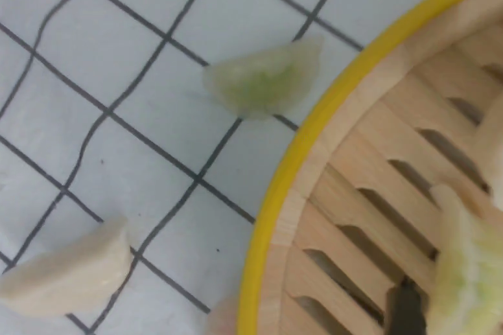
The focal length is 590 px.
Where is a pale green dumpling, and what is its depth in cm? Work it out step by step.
Location: (261, 81)
Edge pixels: (217, 97), (318, 68)
Size in pixels = √((318 - 217)² + (97 - 68)²) = 105 px
Physical size ≈ 4.3 cm
Distance = focal length · physical size / size in pixels = 590 · 4.3 / 105 = 24.2 cm
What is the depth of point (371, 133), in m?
0.194
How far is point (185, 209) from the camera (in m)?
0.245
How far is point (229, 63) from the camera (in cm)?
23.1
